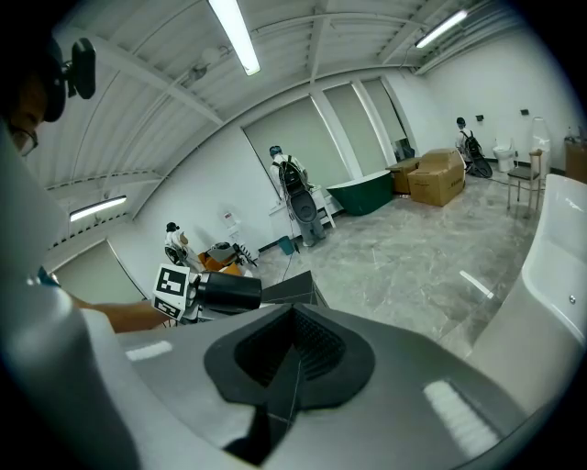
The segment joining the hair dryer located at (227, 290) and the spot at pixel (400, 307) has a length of 1.13 m.
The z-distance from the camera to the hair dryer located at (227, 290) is 0.23 m.
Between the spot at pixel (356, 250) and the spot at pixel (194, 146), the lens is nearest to the spot at pixel (356, 250).
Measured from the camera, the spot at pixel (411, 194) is 1.78 m away.
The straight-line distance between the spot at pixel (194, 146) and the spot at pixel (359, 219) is 3.46 m.
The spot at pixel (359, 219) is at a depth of 2.23 m.
